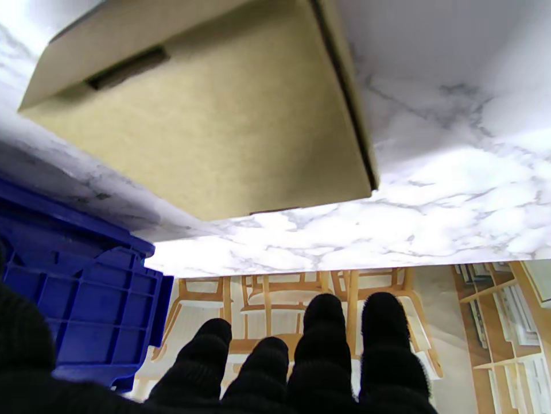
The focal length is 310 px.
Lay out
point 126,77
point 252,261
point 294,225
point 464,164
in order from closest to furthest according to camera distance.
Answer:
point 126,77, point 464,164, point 294,225, point 252,261

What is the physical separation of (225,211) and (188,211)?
2.2 cm

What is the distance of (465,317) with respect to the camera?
0.596 meters

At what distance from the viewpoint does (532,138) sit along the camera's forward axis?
167 millimetres

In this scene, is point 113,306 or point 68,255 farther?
point 113,306

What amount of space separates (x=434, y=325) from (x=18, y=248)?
0.648 metres

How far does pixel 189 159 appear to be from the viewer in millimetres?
127

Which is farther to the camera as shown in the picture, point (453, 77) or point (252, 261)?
point (252, 261)

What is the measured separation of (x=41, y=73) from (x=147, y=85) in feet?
0.156

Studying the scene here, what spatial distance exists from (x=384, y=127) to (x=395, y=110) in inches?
0.48

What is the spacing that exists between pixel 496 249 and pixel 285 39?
1.117 feet

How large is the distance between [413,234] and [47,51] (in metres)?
0.293

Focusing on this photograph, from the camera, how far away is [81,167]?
0.196 m

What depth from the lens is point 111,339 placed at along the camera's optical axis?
8.90 inches

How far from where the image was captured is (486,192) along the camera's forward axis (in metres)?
0.220

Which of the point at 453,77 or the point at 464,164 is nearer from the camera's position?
the point at 453,77

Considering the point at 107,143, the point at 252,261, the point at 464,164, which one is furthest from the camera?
the point at 252,261

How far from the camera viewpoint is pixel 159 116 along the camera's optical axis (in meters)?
0.103

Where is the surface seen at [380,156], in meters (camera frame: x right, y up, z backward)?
(0.057, 0.028, -0.182)

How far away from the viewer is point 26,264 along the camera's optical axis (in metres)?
0.178

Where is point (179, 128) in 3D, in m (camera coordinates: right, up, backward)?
(-0.034, 0.027, -0.109)

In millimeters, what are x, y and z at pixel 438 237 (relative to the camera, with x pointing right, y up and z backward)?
(148, -29, -302)

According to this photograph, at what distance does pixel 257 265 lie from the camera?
1.386ft
